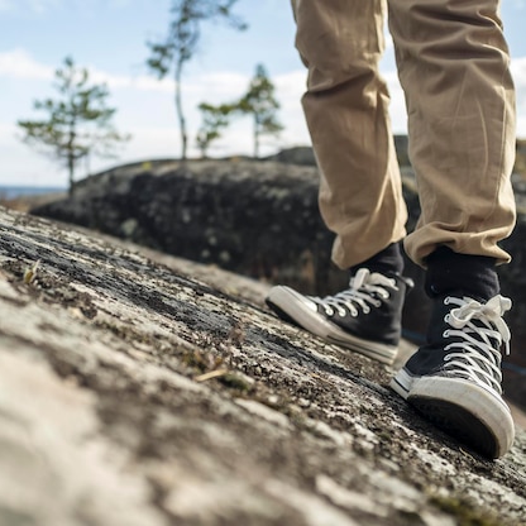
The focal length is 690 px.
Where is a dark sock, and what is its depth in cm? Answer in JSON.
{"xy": [460, 275], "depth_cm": 90.3}
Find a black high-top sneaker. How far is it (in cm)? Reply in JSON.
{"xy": [463, 373], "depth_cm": 80.0}
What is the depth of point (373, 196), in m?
1.211
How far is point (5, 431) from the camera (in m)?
0.453
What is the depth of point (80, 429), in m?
0.470
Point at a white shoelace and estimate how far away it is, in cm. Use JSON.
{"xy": [478, 339], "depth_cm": 85.8}
